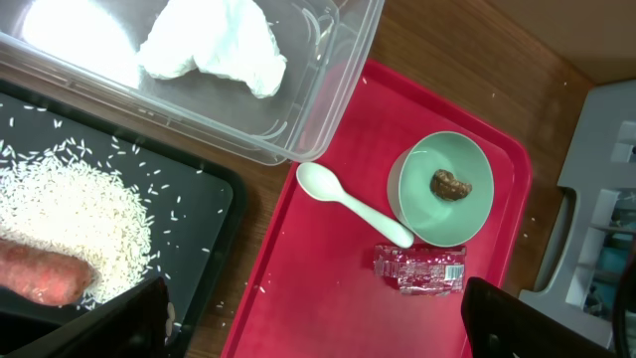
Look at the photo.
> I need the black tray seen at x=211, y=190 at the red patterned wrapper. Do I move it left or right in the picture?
right
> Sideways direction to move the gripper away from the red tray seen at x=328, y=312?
left
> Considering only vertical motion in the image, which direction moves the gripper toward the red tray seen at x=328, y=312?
down
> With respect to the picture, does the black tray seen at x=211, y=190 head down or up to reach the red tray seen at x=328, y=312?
down
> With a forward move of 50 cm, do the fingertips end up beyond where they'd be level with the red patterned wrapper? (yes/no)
yes
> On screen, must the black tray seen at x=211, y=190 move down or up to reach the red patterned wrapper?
down
